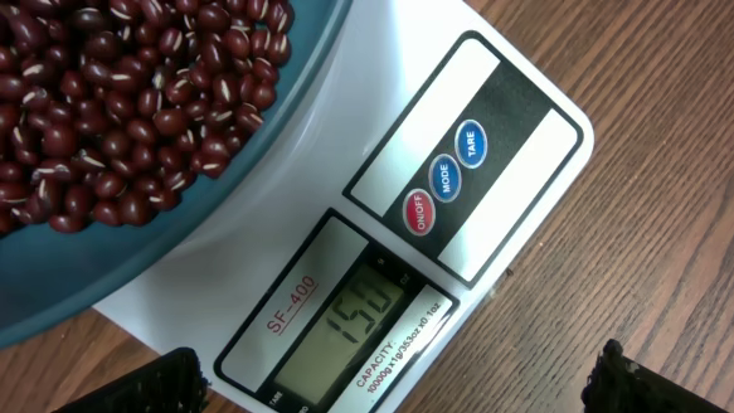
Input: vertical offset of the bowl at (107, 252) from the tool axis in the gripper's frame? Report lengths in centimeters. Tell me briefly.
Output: Shift 2.6 centimeters up.
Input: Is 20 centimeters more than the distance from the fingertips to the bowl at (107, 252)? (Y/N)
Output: Y
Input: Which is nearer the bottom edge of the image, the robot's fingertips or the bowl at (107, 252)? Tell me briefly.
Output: The robot's fingertips are nearer the bottom of the image than the bowl at (107, 252).
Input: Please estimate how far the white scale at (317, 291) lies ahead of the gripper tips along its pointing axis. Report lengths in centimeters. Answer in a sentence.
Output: Depth-wise, along the approach, the white scale at (317, 291) lies in front of the fingers by 4.2 centimeters.
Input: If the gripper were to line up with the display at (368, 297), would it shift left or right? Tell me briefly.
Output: Measured against the claw, the display at (368, 297) lies left.
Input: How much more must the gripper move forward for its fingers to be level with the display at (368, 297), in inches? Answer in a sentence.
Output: The gripper's remaining advance to be level with the display at (368, 297) is 1.7 inches.
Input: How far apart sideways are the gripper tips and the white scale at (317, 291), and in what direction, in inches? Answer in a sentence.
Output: Measured sideways from the fingers, the position of the white scale at (317, 291) is 1.1 inches left.
